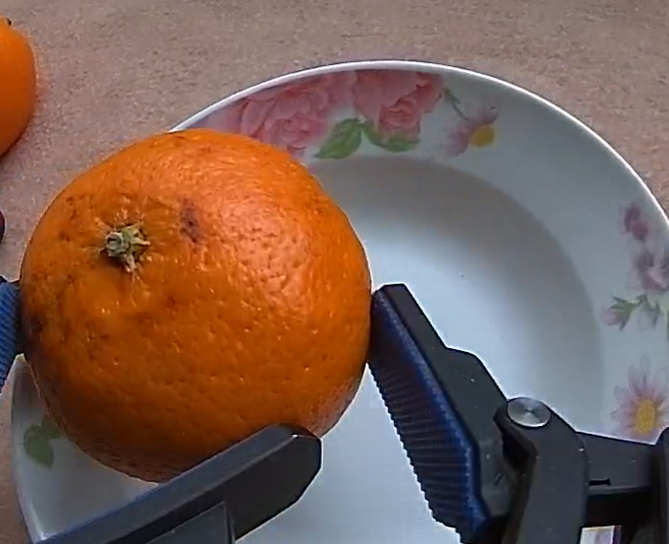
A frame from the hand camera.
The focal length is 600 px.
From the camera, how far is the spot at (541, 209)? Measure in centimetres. Roughly 15.7 cm.
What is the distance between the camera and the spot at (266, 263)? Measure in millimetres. I'd say 100 mm.
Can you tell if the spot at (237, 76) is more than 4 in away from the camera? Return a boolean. True
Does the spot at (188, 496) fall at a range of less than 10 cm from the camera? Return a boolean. True
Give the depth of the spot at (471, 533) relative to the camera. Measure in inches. 3.0 in from the camera.
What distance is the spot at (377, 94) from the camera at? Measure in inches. Approximately 6.7 in.
